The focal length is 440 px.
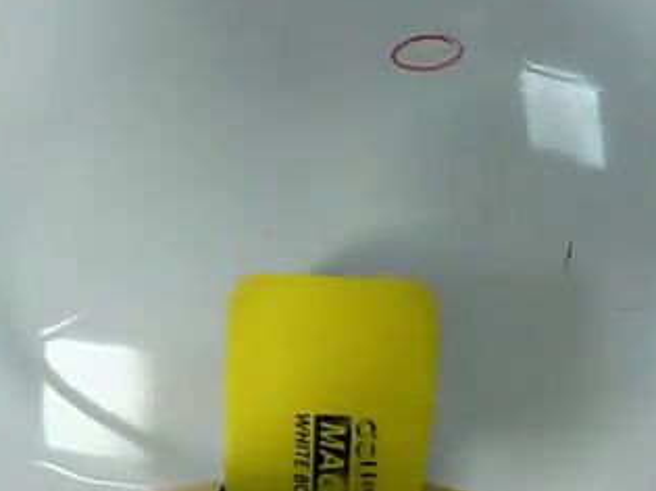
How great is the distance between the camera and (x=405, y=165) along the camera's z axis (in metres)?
0.17

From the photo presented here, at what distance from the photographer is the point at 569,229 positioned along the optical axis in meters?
0.18

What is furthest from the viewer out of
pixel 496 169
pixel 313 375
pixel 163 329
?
pixel 496 169

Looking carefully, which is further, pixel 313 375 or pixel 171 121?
pixel 171 121

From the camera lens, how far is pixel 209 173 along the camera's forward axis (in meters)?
0.17

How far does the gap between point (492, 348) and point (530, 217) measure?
0.192 feet

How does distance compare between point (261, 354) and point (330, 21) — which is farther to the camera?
point (330, 21)

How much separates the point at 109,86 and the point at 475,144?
160 millimetres

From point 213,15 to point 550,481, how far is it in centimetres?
26.1

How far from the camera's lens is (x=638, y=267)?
0.18 meters

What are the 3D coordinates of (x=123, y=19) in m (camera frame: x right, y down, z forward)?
(-0.095, -0.111, 0.174)

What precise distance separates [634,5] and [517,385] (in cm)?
25.8

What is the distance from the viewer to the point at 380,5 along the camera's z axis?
0.18 m

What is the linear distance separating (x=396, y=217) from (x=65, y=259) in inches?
5.28

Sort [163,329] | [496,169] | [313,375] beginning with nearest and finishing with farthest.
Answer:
[313,375] → [163,329] → [496,169]

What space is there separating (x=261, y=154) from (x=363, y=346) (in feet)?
0.32

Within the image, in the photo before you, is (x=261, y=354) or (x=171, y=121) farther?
(x=171, y=121)

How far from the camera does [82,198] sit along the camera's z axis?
160mm

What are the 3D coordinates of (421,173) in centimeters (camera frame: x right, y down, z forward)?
(3.7, -2.9, 17.3)

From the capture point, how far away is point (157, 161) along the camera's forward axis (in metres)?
0.17

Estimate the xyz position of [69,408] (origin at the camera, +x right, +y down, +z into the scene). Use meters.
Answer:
(-0.105, 0.063, 0.146)

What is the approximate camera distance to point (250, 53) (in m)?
0.17

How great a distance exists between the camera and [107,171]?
0.16m
